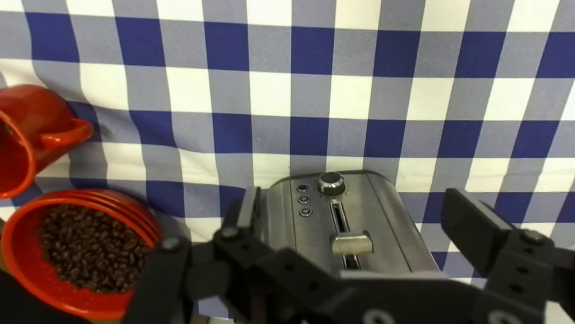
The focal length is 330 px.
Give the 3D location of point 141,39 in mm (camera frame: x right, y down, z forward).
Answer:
(-136, -114, 305)

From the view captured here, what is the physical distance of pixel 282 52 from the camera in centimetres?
30.8

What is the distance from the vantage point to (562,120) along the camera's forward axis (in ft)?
1.096

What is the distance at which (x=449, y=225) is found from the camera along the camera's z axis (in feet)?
0.505

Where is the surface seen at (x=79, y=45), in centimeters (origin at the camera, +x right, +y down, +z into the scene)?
(-19.4, -10.9, 30.7)

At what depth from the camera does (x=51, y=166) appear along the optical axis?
0.357 m

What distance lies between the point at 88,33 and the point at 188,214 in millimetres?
206

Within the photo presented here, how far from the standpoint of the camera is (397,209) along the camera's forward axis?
0.294 m

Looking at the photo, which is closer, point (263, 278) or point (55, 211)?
point (263, 278)

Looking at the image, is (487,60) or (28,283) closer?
(487,60)

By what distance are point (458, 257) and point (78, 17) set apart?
1.579 feet

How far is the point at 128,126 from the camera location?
339 mm

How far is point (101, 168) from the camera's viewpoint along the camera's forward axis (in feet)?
1.177

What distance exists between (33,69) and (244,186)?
23.2 cm

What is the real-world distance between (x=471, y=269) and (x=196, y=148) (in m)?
0.365

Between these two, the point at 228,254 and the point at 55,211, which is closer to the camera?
the point at 228,254

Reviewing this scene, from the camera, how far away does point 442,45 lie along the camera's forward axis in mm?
304
